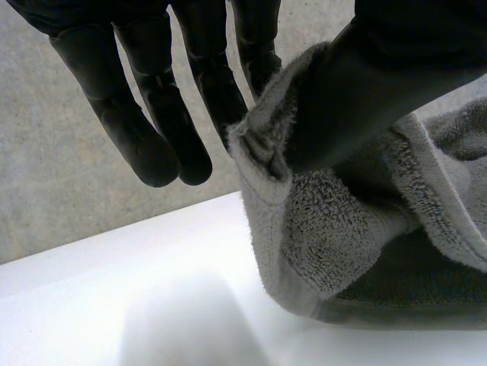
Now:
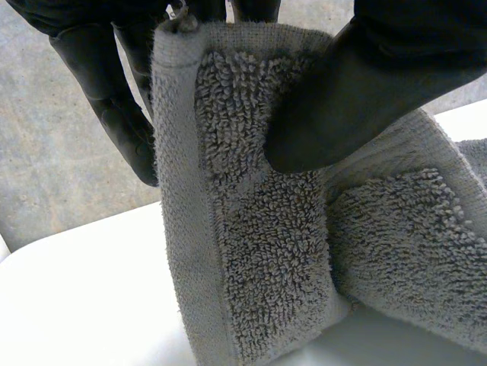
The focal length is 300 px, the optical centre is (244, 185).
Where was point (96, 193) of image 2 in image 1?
[61, 216]
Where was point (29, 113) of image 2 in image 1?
out of view
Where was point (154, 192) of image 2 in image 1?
[124, 215]
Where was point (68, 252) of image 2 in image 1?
[22, 283]
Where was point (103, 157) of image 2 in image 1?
[70, 179]
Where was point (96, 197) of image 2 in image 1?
[61, 221]
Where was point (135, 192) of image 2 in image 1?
[104, 215]
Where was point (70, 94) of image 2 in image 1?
[34, 114]
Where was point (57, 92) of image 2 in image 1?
[20, 113]
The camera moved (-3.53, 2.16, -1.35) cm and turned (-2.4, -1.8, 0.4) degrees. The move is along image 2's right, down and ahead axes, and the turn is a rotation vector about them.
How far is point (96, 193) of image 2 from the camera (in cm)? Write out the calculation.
Match in image 1: (61, 216)
Lens distortion: small
With the camera's turn undone = (61, 216) rotated by (2.4, 1.8, -0.4) degrees = (74, 204)
Disparity in x = 74 - 96 = -22 px
Pixels from centre = 74 - 244 = -170 px
Depth = (focal length * move right - pixels from centre * move ahead) / disparity = (300 * (-3.53) - (-170) * (-1.35)) / (-22) = (-1059 - 229.5) / (-22) = -1288.5 / (-22) = 58.6 cm
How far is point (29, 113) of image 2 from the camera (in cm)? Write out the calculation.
Match in image 1: out of view, so can't triangulate
Estimated depth: about 51.6 cm
